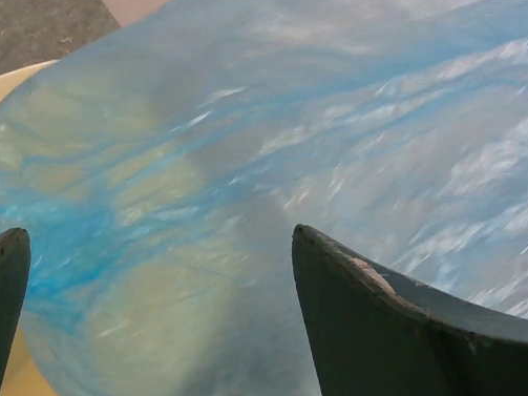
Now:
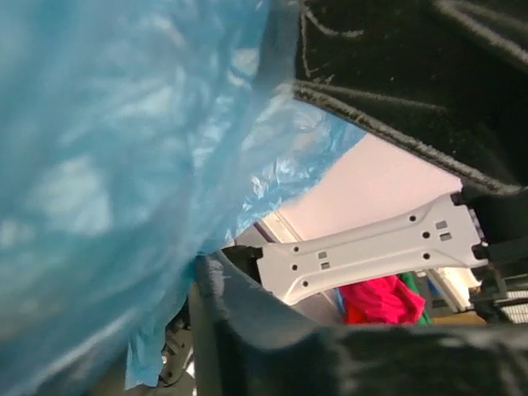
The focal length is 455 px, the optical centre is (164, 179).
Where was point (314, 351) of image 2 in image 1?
on the gripper
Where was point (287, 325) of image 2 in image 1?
on the gripper
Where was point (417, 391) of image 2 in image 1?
on the gripper
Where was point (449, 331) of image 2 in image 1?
on the gripper
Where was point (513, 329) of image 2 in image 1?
on the gripper
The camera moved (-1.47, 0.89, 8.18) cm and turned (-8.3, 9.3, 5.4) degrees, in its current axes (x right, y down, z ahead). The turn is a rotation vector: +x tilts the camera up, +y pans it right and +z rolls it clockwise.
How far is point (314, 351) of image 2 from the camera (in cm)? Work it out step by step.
Same point in image 1: it moves with the camera, so can't triangulate
Estimated depth ≈ 4.0 cm
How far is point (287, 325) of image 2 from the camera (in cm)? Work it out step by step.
Same point in image 1: it moves with the camera, so can't triangulate
Estimated depth ≈ 7.2 cm
